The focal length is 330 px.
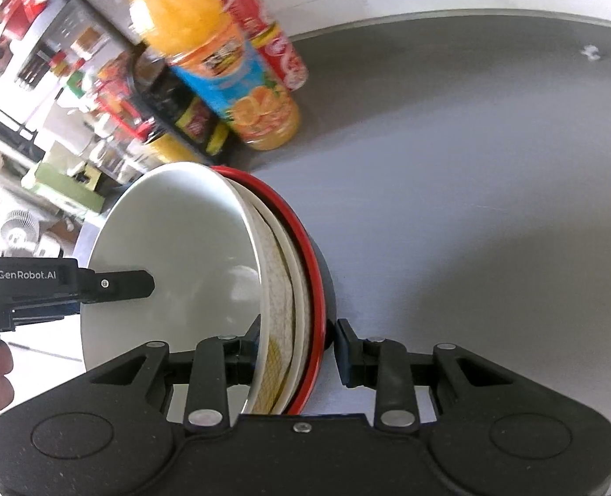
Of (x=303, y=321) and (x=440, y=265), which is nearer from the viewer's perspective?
(x=303, y=321)

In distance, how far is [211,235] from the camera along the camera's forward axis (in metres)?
0.181

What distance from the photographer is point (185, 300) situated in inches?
7.58

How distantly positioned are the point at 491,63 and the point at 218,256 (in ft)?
1.248

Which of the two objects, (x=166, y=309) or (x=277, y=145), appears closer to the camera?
(x=166, y=309)

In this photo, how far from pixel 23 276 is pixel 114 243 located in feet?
0.197

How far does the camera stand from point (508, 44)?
0.298m

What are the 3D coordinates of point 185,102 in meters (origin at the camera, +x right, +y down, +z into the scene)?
(-0.142, -0.172, 0.339)

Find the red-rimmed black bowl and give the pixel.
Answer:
(315, 271)

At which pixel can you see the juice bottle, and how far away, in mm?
(223, 65), 274 mm

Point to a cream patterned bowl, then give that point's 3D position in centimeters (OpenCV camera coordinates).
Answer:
[280, 302], at (-0.8, 1.8, 10.5)

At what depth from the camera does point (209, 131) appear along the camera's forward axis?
36.8cm

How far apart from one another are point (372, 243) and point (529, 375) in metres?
0.184

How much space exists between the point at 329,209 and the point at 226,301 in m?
0.175

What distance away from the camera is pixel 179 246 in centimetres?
18.4

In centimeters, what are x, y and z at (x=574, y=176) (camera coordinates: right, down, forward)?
(25.7, -6.7, 22.7)

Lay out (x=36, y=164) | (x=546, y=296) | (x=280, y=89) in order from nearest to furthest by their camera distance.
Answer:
(x=546, y=296), (x=280, y=89), (x=36, y=164)

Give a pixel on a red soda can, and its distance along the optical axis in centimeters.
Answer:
(267, 30), 34.6 centimeters

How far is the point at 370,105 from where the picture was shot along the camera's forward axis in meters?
0.357

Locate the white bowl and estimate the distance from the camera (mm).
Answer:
(188, 254), 188 mm

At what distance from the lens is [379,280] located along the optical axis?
28.2 centimetres

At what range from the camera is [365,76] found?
1.240ft
